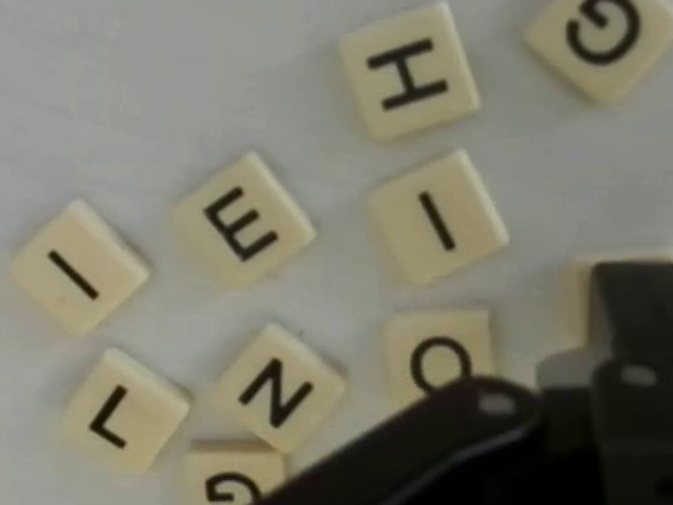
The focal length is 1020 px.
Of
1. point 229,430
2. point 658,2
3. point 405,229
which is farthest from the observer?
point 229,430

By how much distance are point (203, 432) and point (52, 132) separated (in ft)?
0.200

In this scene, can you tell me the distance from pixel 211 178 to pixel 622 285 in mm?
72

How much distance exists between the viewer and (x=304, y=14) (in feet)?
0.543

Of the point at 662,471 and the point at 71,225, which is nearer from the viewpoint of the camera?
the point at 662,471

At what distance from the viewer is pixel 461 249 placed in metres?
0.172

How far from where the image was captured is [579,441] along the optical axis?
0.398 feet

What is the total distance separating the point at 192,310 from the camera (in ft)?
0.615

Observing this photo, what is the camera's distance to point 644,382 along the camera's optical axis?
0.123 metres

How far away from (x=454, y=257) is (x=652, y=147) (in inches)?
1.50

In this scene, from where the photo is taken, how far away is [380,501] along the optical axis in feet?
0.339

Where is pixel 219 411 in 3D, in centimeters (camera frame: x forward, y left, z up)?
(19.4, 2.1, -2.9)

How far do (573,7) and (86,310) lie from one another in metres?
0.099

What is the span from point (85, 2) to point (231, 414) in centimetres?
7.7

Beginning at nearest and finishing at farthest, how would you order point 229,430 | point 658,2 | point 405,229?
point 658,2
point 405,229
point 229,430

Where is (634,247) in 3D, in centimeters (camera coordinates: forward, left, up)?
(16.9, -5.1, 0.1)

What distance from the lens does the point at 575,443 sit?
0.399 ft

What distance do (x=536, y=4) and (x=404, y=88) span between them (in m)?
0.025

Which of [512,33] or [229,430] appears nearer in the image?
[512,33]

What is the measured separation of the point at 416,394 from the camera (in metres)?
0.183

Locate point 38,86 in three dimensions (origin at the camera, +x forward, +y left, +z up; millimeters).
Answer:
(178, 50, 28)

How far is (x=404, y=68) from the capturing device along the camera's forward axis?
162mm
